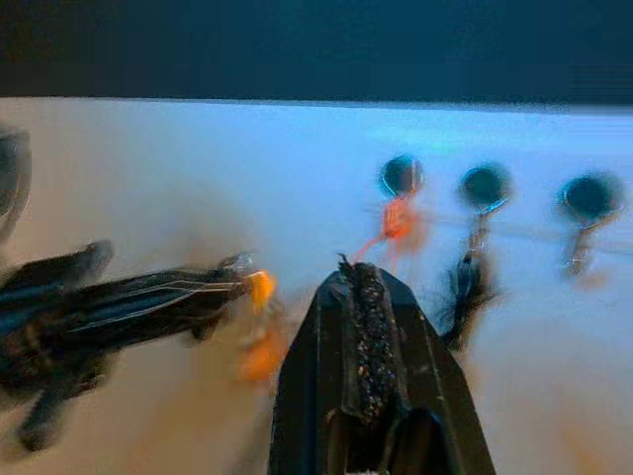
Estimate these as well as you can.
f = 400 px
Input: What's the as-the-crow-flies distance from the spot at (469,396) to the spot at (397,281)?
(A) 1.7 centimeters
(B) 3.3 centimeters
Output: (B)
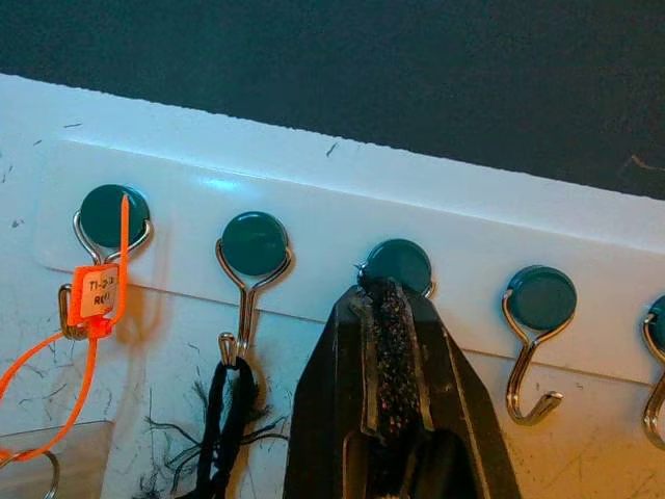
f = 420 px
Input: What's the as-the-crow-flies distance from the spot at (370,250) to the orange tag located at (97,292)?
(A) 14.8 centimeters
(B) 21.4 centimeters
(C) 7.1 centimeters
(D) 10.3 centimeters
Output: (C)
